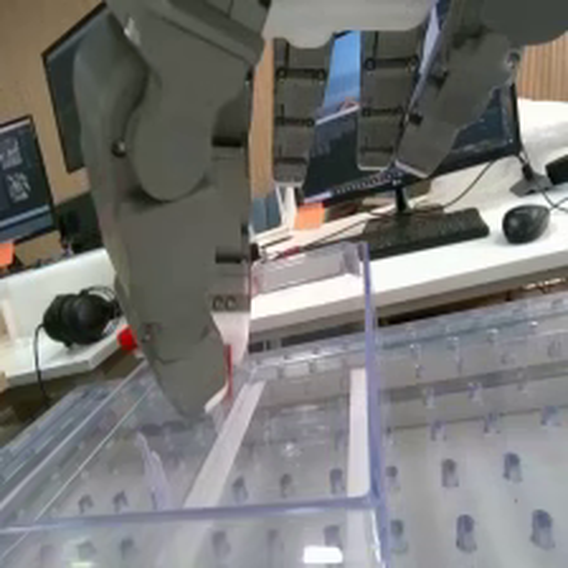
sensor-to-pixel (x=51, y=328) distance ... 73.6 cm
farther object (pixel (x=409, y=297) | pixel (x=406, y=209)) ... pixel (x=406, y=209)
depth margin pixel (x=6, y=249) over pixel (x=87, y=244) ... 21.0 cm
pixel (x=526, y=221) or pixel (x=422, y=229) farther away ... pixel (x=422, y=229)
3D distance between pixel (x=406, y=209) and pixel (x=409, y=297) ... 46.1 cm
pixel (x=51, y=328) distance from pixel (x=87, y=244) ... 38.8 cm
